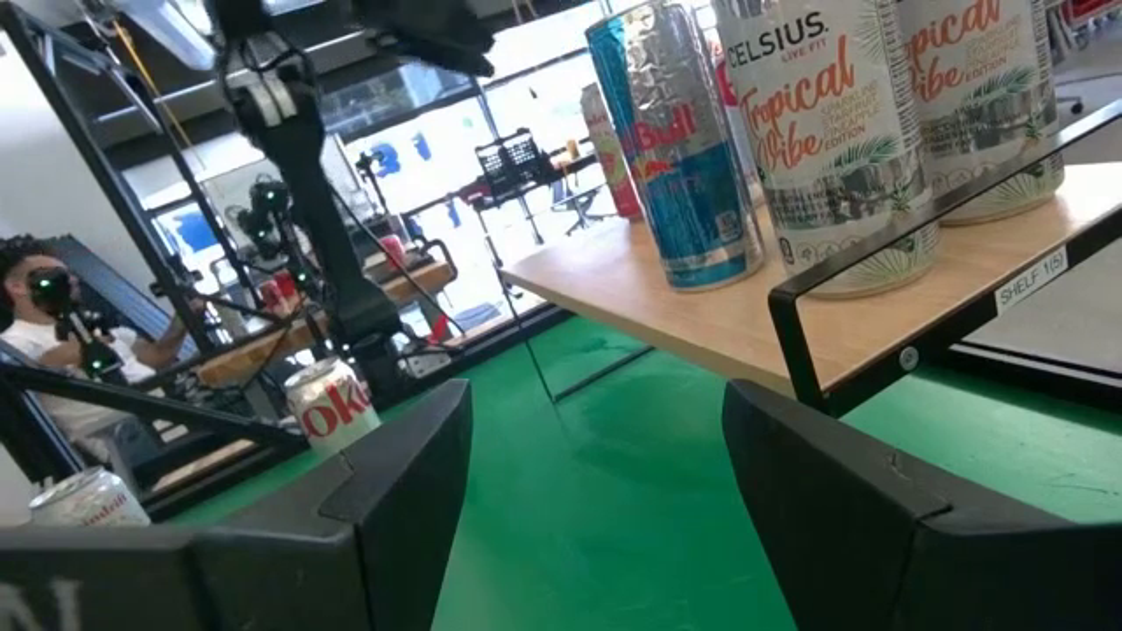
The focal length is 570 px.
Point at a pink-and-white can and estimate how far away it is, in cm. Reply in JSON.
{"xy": [328, 402], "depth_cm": 56.4}
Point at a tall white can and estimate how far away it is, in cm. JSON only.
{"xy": [816, 60], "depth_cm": 19.0}
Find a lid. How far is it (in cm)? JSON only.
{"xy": [60, 491], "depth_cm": 46.7}
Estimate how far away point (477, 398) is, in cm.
68.7
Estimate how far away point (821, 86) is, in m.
0.193
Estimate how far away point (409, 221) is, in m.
3.046
